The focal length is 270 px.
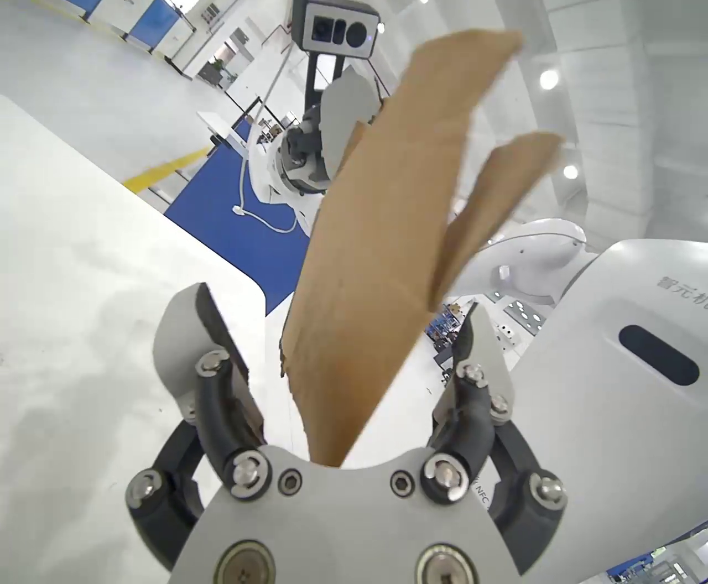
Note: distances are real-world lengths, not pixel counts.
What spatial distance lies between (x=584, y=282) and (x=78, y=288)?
594 mm

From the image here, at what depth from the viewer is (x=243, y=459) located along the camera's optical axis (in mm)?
61

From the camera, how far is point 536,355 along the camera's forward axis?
1.061 feet

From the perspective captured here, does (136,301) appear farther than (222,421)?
Yes

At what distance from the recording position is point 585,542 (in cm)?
22.5

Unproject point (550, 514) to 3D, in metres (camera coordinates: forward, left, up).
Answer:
(0.061, -0.052, -0.055)

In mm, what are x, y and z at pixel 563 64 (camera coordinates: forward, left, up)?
(3392, -3130, 3346)

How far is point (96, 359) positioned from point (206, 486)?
0.561 ft

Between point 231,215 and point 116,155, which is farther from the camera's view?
point 116,155

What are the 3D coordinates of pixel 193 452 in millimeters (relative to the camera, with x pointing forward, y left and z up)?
(81, 48, -49)

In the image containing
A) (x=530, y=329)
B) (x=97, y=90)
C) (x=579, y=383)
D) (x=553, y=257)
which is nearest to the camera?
(x=579, y=383)

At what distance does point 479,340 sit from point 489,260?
1.190 ft

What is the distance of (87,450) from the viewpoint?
0.202 meters

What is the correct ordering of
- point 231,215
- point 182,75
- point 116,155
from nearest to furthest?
point 231,215 < point 116,155 < point 182,75

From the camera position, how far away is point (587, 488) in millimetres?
233

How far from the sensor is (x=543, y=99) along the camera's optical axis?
13.236ft

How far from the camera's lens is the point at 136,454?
231 millimetres

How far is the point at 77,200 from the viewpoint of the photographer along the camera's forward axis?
36.1 cm

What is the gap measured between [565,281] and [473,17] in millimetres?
5781

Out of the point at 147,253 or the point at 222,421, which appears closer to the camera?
the point at 222,421

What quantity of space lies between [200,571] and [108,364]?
30.8cm

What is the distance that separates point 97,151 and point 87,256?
82.62 inches

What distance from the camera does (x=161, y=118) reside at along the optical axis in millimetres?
2896
